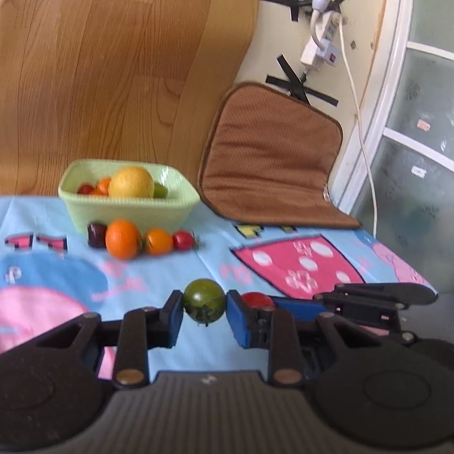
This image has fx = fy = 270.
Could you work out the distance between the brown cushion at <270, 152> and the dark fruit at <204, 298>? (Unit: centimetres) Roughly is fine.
~45 centimetres.
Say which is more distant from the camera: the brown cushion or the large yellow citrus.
The brown cushion.
